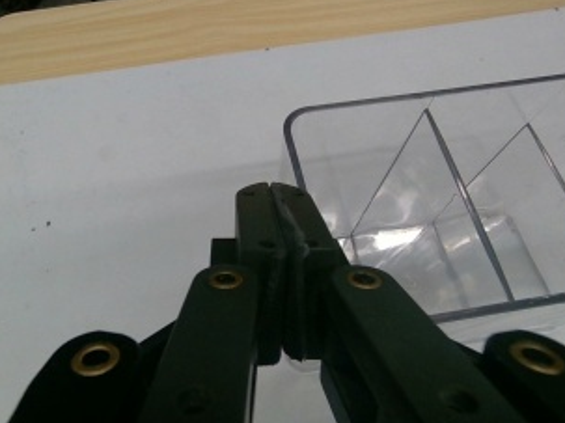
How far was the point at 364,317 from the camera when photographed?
0.067 meters

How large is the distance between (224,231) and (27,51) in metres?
0.211

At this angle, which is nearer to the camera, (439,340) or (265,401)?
(439,340)

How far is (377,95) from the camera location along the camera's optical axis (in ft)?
0.823

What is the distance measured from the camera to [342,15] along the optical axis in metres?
0.307

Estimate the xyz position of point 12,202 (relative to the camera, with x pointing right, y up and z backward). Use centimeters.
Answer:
(-14.5, 0.5, -20.2)

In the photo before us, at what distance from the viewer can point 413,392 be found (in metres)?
0.053

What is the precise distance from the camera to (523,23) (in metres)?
0.285

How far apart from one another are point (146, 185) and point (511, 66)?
236 mm

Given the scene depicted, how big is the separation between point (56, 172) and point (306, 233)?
0.180 meters

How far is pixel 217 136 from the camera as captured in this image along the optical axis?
0.230 metres

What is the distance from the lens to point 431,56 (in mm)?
267

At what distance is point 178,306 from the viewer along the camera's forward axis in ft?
0.613

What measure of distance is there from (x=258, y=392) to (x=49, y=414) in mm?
138

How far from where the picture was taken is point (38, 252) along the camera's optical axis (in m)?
0.192

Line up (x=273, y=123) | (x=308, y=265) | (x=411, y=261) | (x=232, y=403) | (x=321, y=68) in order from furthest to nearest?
(x=321, y=68) > (x=273, y=123) > (x=411, y=261) > (x=308, y=265) > (x=232, y=403)

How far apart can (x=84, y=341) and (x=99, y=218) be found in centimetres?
15.8

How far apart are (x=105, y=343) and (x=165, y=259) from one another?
0.140 metres

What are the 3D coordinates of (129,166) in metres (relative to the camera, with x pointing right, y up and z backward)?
(-0.085, 0.025, -0.217)

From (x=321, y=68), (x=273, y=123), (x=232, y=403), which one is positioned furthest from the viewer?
(x=321, y=68)

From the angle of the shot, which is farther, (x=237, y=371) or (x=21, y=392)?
(x=21, y=392)

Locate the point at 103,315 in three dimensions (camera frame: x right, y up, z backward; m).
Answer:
(-0.084, -0.049, -0.182)

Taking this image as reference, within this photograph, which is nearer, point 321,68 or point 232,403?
point 232,403
